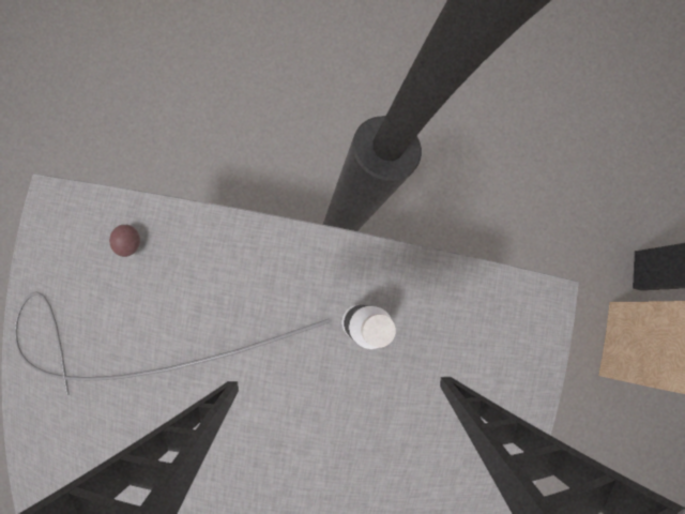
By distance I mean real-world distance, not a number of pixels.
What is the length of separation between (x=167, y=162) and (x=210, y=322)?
3.366ft

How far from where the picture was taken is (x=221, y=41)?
1.26m

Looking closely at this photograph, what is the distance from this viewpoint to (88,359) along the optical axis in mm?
372

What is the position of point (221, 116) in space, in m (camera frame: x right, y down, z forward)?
(-0.461, -0.534, 1.230)

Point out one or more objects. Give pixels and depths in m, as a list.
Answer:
- ball (124, 240): 0.360 m
- bottle (368, 326): 0.315 m

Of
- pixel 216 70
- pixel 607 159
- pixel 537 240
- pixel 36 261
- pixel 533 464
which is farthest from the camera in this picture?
pixel 607 159

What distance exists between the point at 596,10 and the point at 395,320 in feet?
9.12

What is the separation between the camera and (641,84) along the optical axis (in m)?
1.59

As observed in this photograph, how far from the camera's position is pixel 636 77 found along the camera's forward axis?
1.59 m

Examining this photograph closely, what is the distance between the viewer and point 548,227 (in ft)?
4.43

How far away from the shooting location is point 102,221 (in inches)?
15.47

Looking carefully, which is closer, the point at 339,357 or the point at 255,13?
the point at 339,357

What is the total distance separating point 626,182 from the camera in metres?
1.46

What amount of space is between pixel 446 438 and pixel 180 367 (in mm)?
352

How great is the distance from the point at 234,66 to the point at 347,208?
104.3cm

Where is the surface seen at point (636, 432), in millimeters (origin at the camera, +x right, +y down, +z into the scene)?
(1626, 969, 1329)

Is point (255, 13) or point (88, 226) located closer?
point (88, 226)

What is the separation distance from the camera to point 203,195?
46.99 inches
